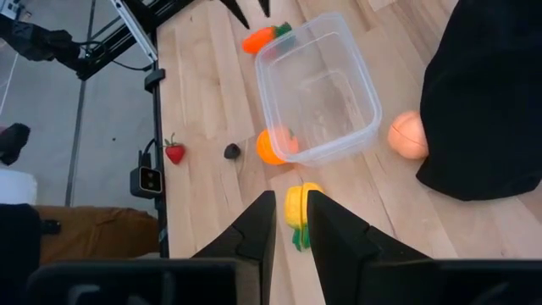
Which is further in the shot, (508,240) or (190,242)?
(190,242)

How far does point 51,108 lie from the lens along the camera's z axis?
2.861 metres

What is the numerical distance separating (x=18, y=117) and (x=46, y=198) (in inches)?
61.71

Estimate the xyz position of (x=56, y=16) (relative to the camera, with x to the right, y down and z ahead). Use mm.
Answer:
(-2798, -1817, 3550)

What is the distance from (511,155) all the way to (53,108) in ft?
11.868

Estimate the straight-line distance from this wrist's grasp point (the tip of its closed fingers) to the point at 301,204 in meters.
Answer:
0.215

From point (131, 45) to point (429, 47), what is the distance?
2.277 feet

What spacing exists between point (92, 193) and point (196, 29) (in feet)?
6.361

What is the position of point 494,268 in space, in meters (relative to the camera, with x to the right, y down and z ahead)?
(0.029, 0.015, 0.035)

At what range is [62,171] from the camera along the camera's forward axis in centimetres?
235.4

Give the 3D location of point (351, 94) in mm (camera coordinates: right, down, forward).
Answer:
(115, -84, 381)

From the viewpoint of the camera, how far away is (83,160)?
225.4 centimetres

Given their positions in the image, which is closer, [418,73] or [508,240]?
[508,240]

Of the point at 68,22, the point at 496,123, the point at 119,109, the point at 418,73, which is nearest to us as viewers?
the point at 496,123

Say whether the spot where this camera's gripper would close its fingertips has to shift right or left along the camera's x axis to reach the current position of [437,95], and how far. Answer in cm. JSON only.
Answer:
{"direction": "right", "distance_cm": 15.4}

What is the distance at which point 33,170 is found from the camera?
8.527 ft

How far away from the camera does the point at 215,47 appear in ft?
1.813

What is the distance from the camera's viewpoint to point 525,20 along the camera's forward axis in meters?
0.217

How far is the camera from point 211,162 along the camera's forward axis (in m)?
0.460

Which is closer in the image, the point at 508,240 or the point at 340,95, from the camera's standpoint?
the point at 508,240

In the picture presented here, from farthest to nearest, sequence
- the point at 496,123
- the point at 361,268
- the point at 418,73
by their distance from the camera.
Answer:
the point at 418,73
the point at 496,123
the point at 361,268

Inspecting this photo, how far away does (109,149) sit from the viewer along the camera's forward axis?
2135 mm

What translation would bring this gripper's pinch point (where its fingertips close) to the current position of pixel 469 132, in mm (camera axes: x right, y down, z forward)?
(178, -40, 145)

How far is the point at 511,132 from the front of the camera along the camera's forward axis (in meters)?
0.239

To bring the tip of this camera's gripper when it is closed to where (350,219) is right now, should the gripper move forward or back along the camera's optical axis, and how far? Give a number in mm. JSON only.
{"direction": "back", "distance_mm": 31}

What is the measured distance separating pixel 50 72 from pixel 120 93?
1605 millimetres

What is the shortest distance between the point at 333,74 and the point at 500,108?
0.215m
